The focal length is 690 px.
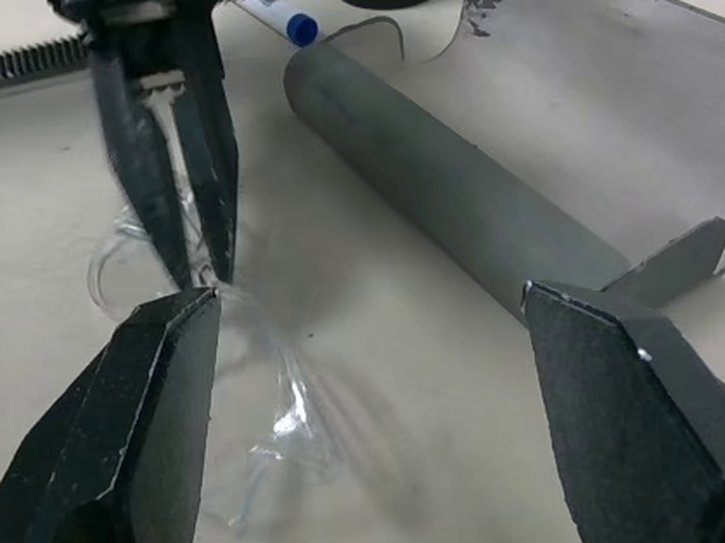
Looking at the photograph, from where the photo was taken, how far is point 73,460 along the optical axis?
5.9 centimetres

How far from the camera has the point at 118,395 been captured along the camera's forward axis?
6.6 centimetres

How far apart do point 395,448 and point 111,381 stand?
6.7 centimetres

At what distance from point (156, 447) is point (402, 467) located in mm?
62

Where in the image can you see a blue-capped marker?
(277,14)

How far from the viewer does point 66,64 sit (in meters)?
0.213

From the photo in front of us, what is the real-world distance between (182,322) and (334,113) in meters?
0.123

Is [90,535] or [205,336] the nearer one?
[90,535]

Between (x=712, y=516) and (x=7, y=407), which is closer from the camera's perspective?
(x=712, y=516)

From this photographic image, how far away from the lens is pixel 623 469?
76mm

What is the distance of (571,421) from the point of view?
91 mm

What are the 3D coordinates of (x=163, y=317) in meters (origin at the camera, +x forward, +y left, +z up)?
(0.079, 0.023, -0.005)

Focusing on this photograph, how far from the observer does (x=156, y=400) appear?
6.6cm

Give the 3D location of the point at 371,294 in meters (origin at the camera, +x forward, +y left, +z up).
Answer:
(0.164, -0.002, -0.005)

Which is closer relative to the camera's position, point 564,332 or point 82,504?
point 82,504

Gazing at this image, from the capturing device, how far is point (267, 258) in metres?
0.172

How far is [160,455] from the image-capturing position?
0.066m
